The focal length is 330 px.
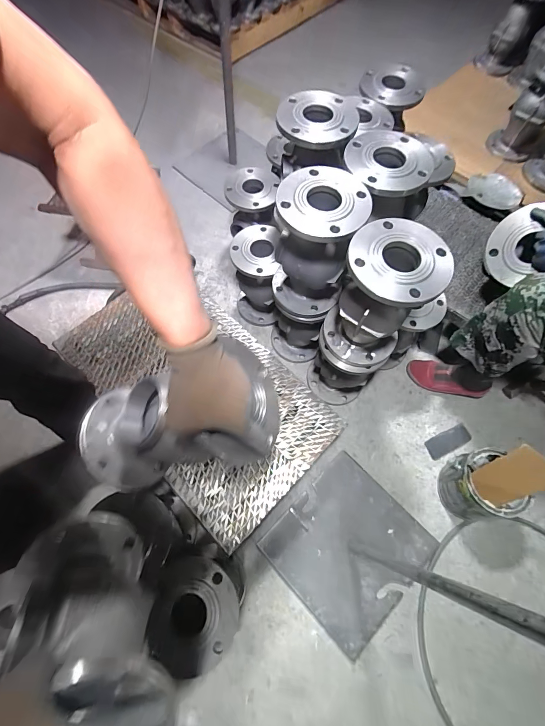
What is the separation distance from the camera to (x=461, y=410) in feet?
3.43

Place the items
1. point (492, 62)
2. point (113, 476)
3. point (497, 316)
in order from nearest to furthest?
point (113, 476) < point (497, 316) < point (492, 62)

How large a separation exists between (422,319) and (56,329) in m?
1.14

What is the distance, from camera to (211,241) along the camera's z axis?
4.272 ft

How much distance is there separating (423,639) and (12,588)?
2.971ft

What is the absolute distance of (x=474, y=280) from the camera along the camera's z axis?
1.02 meters

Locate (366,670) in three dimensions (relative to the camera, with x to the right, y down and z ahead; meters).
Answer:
(0.224, 0.729, 0.791)

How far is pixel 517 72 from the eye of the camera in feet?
5.46

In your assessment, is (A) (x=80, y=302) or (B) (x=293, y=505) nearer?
(B) (x=293, y=505)

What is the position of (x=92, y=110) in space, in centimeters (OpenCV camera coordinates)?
(-13.0, -18.3, 24.1)

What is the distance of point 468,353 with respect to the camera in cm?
88.3

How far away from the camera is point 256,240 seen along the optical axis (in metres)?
0.94

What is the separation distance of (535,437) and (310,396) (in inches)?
29.79

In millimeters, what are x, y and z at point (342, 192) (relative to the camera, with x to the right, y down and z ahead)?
(130, -317, 619)

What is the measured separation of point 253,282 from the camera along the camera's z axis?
3.241 feet

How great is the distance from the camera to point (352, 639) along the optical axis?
80.0 centimetres

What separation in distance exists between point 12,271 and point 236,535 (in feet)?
4.02

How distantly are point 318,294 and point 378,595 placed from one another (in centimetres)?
77.1

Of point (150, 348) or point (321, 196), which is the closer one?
point (321, 196)

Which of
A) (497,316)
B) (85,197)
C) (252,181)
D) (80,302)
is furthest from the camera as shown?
(80,302)

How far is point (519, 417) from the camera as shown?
1052mm

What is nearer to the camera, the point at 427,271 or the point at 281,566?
the point at 427,271

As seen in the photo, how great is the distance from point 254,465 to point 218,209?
104.7cm
